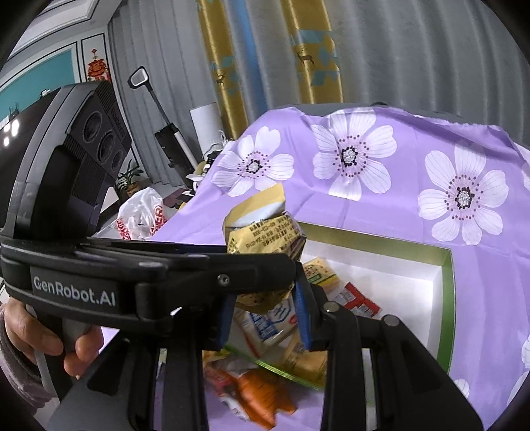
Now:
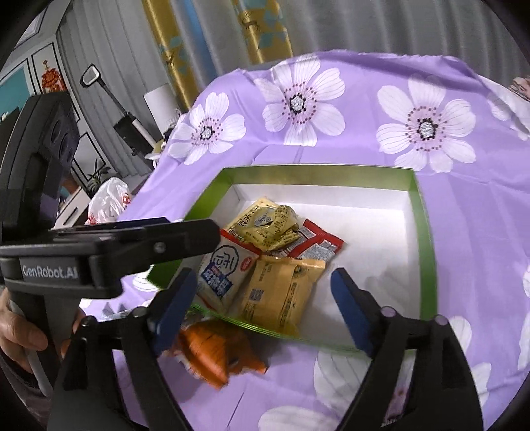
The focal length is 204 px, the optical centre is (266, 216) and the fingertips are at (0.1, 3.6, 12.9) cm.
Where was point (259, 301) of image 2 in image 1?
[301, 355]
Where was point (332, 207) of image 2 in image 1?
[372, 271]
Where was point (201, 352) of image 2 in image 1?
[253, 399]
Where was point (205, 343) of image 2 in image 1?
[257, 391]
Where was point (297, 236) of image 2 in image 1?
[339, 297]
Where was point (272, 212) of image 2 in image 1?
[322, 272]
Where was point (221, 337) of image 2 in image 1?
[271, 386]
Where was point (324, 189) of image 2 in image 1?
[369, 255]
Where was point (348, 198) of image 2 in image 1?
[388, 266]
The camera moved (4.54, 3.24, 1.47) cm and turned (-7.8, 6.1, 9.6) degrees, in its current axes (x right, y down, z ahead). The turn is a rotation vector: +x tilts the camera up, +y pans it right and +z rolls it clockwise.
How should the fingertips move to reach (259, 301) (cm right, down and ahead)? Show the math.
In image 1: (301, 355)
Lens distortion: too large to triangulate
Depth by eye ≈ 17.9 cm
Right of the camera ≈ -0.6 cm
Down from the camera ≈ 8.0 cm
Offset = (right, down, depth) − fingertips = (-0.6, 8.0, 17.9) − (0.1, 3.6, 12.9) = (-0.7, 4.4, 5.0) cm
Between the fingers? no
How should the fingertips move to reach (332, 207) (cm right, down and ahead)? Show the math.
In image 1: (372, 271)
Lens distortion: too large to triangulate
Depth by eye ≈ 27.7 cm
Right of the camera ≈ 9.3 cm
Down from the camera ≈ -1.4 cm
Offset = (right, down, depth) − fingertips = (9.3, -1.4, 27.7) − (0.1, 3.6, 12.9) = (9.2, -5.0, 14.8) cm
Between the fingers? no
